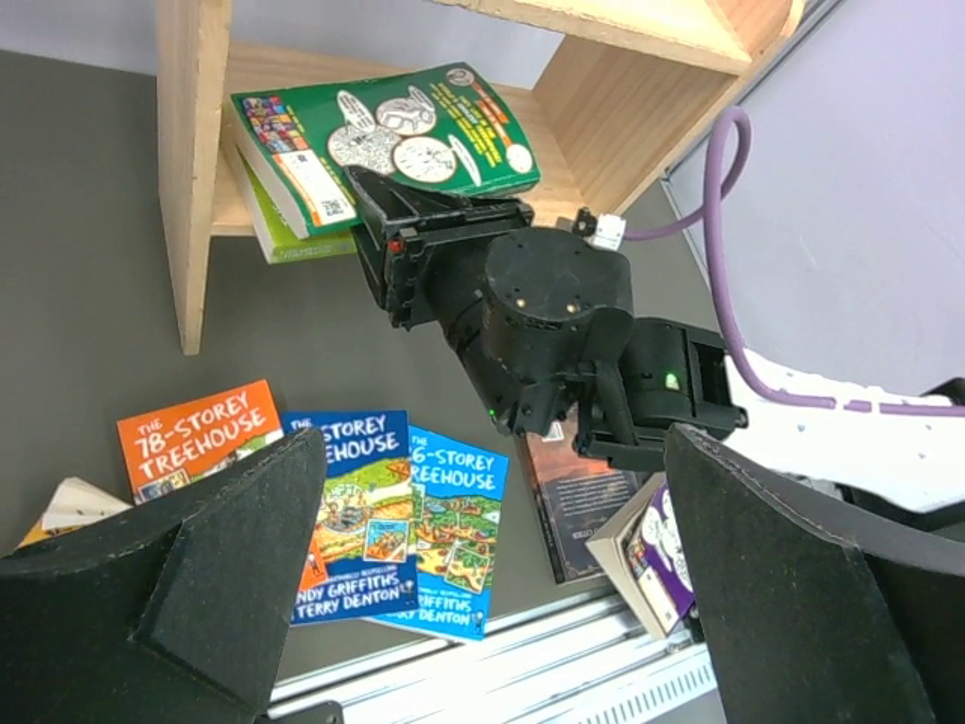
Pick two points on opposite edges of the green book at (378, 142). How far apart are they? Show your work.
Actual size ≈ 20.1 cm
Endpoints: (251, 169), (511, 114)
Size in pixels = sqrt((511 - 251)^2 + (169 - 114)^2) = 266 px
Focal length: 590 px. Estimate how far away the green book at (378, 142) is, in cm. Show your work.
Depth = focal length * actual size / size in pixels = 590 * 20.1 / 266 = 44.6 cm
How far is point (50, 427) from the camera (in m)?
0.51
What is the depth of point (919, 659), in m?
0.06
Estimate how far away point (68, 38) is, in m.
0.66
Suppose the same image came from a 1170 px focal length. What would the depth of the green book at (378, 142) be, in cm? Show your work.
Depth = focal length * actual size / size in pixels = 1170 * 20.1 / 266 = 88.4 cm
